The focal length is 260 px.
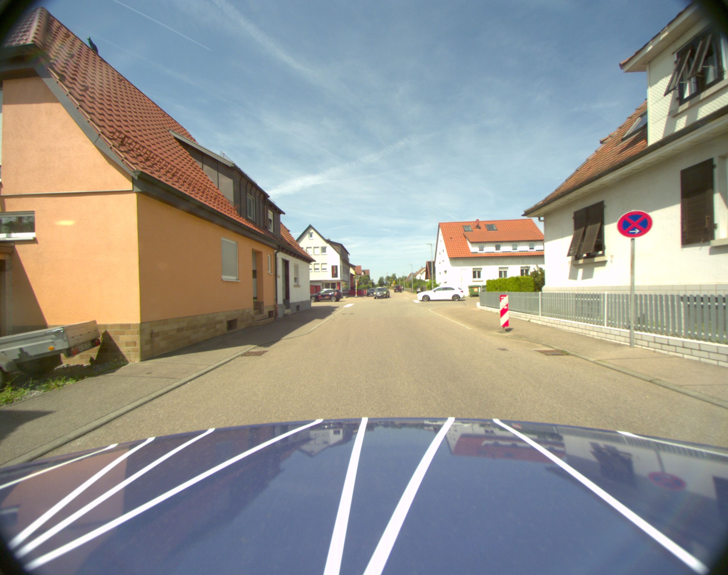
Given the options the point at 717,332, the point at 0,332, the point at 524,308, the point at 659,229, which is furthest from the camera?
the point at 524,308

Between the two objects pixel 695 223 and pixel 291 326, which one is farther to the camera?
pixel 291 326

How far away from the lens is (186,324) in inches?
265

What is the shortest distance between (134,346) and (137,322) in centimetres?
48

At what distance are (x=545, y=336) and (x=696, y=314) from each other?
11.1ft

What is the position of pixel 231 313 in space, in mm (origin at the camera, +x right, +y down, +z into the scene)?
(-4633, 786, 8842)

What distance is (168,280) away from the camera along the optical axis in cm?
623

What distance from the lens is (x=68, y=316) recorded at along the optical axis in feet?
17.6

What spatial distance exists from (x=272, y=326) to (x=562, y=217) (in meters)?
12.0

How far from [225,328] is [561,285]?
12.1 m

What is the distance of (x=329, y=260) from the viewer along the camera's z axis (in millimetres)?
42141

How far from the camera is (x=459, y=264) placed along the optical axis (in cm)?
2890

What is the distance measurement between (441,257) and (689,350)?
101 ft

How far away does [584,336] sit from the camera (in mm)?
7099

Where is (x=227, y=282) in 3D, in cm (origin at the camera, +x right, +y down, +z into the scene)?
(-474, -27, 881)

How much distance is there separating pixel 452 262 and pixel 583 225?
820 inches

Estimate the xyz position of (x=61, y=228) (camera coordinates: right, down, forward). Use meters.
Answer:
(-6.36, -1.30, 5.35)

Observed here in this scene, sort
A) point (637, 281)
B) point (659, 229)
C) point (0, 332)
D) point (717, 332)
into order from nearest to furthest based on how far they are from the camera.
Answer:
point (717, 332)
point (0, 332)
point (659, 229)
point (637, 281)

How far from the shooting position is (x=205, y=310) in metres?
7.54

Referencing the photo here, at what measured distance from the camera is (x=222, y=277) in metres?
8.47

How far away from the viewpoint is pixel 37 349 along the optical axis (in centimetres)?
407

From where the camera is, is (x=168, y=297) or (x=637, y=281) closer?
(x=168, y=297)
